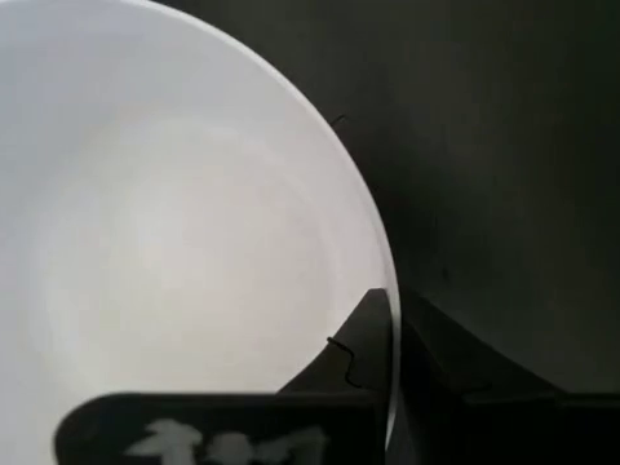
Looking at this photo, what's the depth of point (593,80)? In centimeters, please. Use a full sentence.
In this image, the depth of point (593,80) is roughly 14.3 cm.

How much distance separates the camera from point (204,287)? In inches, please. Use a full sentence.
Point (204,287) has a depth from the camera of 5.9 in.

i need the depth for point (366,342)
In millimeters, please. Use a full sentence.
Seen from the camera, point (366,342) lies at a depth of 73 mm.

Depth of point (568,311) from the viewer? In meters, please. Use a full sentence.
The distance between the lens and point (568,311) is 0.156 m.

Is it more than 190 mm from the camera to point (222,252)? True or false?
False.

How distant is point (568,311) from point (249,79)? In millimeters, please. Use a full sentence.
Between point (249,79) and point (568,311), the distance is 144 mm.

